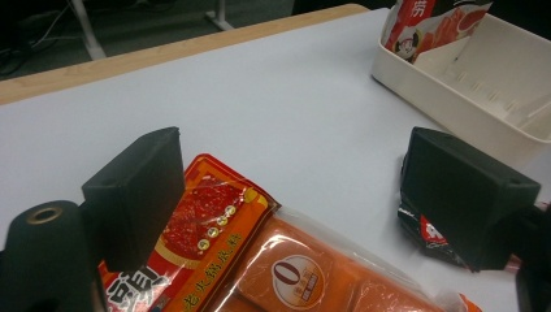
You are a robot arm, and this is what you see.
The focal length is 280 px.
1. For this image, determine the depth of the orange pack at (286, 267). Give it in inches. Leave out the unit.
7.7
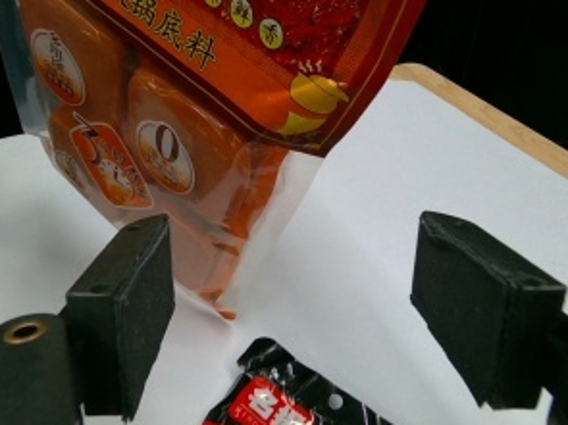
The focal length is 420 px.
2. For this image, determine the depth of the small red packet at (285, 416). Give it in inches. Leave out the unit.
9.1
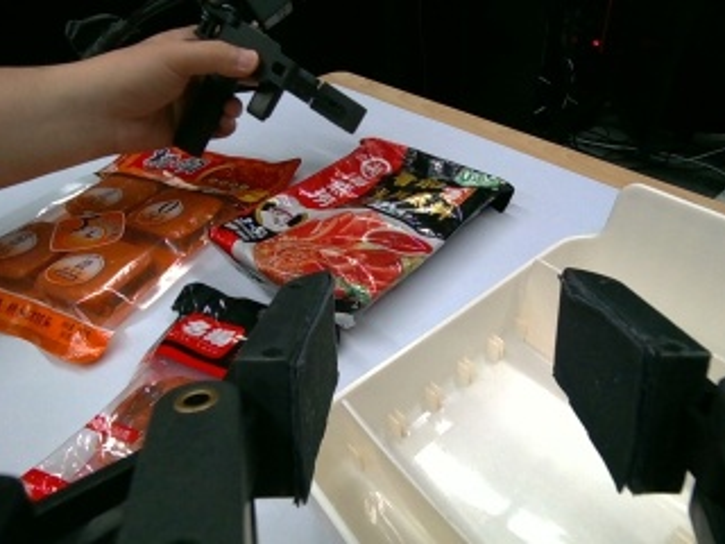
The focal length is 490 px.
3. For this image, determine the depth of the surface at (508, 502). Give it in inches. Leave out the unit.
8.8
